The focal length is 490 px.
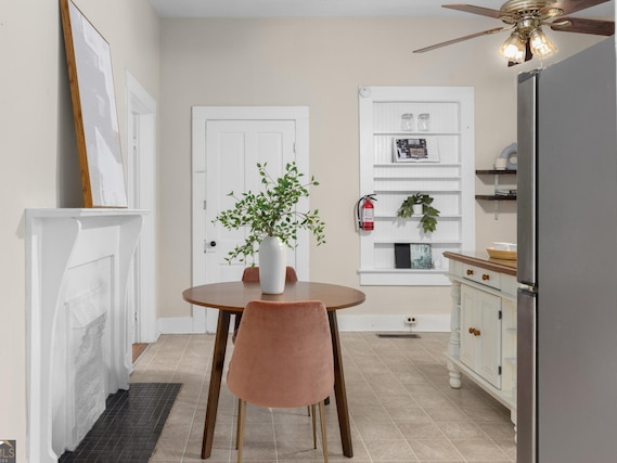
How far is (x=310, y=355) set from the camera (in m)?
1.93

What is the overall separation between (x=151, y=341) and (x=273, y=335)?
277 cm

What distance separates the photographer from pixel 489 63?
15.8 ft

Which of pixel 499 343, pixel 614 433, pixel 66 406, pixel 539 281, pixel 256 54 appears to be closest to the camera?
pixel 614 433

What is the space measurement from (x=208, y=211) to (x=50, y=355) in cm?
281

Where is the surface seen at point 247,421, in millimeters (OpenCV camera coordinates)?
(-335, 1044, 2661)

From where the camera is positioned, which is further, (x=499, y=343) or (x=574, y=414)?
(x=499, y=343)

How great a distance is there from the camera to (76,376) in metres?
2.35

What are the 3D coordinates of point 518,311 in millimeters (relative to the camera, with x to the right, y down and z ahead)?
(494, 189, 1157)

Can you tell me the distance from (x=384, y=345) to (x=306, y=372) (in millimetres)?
2500

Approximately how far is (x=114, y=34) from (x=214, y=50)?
5.26 feet

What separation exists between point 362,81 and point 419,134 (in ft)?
2.49

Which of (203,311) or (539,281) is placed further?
(203,311)

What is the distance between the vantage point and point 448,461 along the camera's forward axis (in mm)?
2259

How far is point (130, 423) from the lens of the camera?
102 inches

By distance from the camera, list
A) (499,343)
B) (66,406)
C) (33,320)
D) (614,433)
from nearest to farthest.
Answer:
(614,433) → (33,320) → (66,406) → (499,343)

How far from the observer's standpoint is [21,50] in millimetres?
1846

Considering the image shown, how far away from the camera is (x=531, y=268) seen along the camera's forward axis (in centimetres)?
111

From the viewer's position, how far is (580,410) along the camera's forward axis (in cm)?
92

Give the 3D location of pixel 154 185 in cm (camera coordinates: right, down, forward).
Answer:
(-138, -41, 432)

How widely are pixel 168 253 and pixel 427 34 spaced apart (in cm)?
329

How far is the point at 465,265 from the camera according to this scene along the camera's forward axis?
10.1 feet

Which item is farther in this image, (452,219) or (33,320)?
(452,219)
